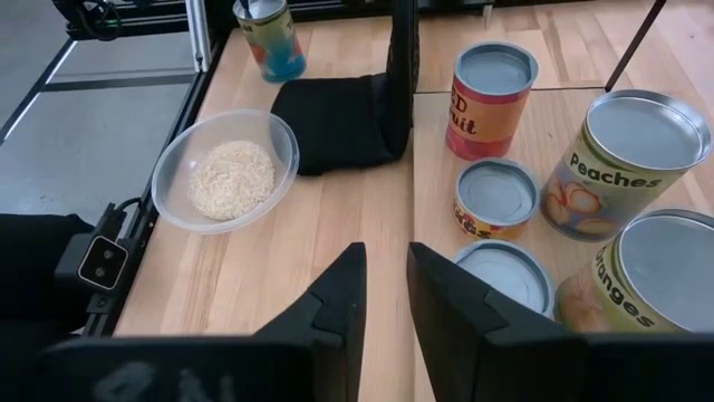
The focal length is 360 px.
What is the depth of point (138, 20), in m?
0.623
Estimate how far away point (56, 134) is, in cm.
182.7
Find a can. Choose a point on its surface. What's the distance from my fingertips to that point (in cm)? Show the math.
Where the fingertips would meet: at (390, 262), depth ≈ 10.9 cm
Can: at (643, 140), depth ≈ 22.1 cm
Ahead = object depth − fingertip depth = 22.1 − 10.9 = 11.2 cm
Right of the fingertips ≈ 16.9 cm
Down from the fingertips ≈ -5.6 cm
Straight-line distance = √(ahead² + right² + down²) = √(11.2² + 16.9² + (-5.6)²) = 21.0 cm
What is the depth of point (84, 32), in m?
0.621
